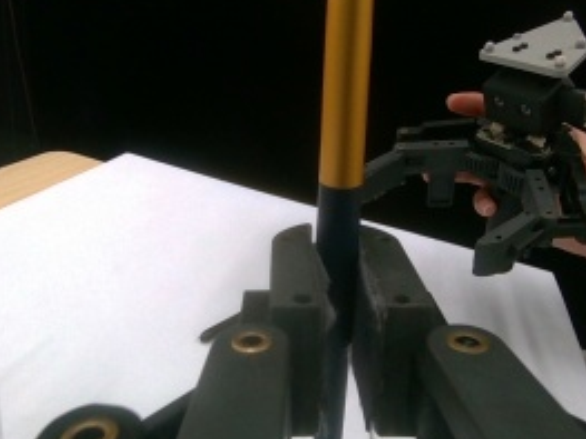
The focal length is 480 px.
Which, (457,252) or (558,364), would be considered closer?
(558,364)

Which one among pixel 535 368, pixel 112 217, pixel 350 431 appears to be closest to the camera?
pixel 350 431

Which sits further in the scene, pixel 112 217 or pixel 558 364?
pixel 112 217

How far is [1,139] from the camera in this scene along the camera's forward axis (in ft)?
4.297

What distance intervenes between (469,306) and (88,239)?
1.081 feet

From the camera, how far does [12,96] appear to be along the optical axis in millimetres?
1273

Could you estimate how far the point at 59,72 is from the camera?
128.8 cm

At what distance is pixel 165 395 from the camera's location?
26.9 cm

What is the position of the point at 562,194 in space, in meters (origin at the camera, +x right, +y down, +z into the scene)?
(0.164, -0.015, 0.296)

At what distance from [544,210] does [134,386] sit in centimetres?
24.7

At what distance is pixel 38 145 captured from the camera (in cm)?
138.4

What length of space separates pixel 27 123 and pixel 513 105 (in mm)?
1362

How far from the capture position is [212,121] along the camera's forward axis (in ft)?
3.890

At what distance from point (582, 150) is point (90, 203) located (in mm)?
403

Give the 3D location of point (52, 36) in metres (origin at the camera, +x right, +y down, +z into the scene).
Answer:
(-0.629, -0.477, 1.258)

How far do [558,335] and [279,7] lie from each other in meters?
0.882

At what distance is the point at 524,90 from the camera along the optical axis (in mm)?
282

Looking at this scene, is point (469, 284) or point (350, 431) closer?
point (350, 431)

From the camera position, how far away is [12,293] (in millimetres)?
322

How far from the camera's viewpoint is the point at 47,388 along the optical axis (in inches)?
10.11

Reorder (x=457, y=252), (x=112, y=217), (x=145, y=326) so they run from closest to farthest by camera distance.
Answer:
1. (x=145, y=326)
2. (x=112, y=217)
3. (x=457, y=252)

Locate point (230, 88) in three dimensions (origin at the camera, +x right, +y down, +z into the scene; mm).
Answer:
(-147, -309, 1143)

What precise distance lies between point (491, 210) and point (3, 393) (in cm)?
32.0
